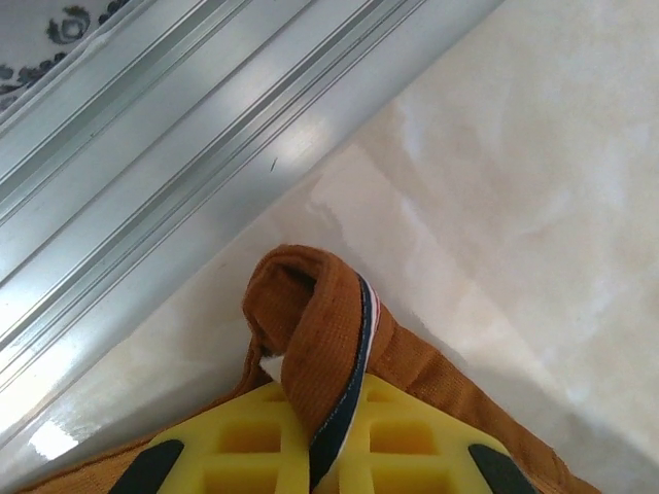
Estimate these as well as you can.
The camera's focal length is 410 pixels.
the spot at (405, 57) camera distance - 9.9 cm
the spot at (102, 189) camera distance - 9.1 cm
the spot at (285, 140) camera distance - 9.7 cm
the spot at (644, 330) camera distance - 11.4 cm
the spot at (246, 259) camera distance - 9.3 cm
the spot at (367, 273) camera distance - 9.8 cm
